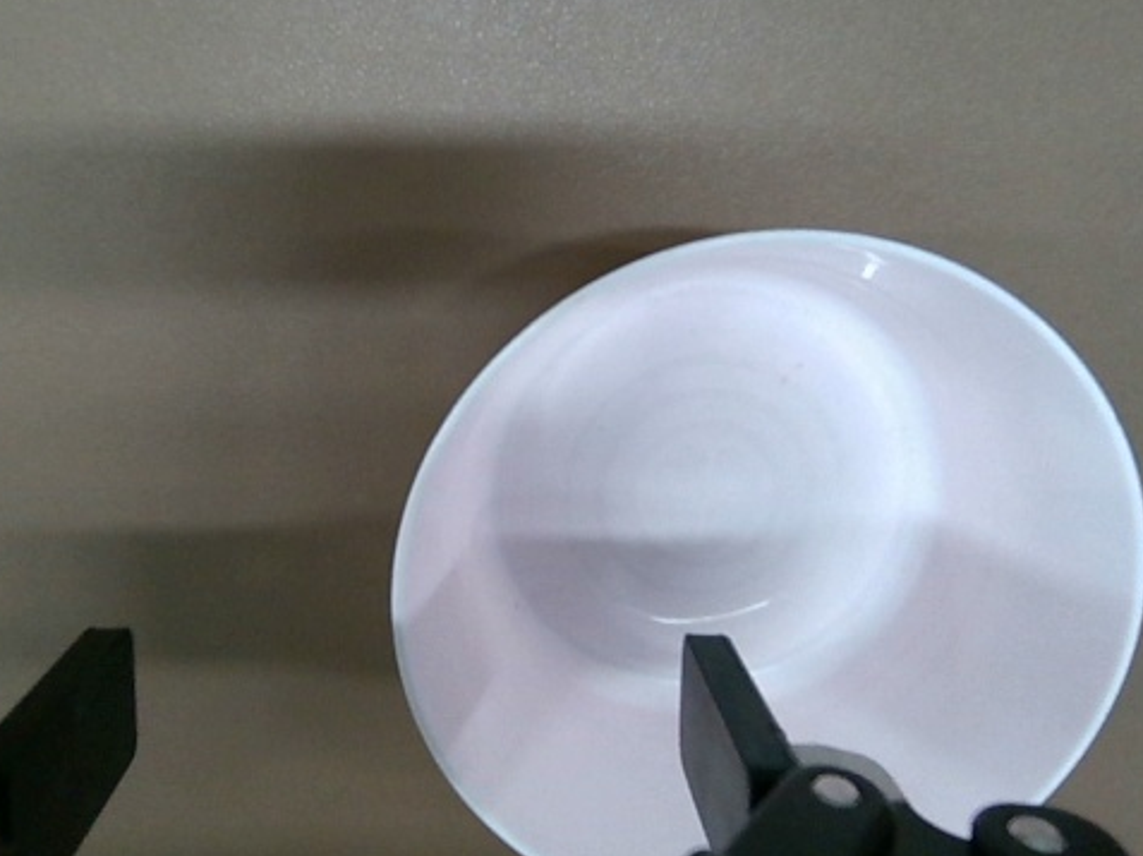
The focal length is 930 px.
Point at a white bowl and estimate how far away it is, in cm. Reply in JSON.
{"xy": [815, 447], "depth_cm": 18.2}
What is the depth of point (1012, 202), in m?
0.174
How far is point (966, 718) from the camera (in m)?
0.163
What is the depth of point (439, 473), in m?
0.165
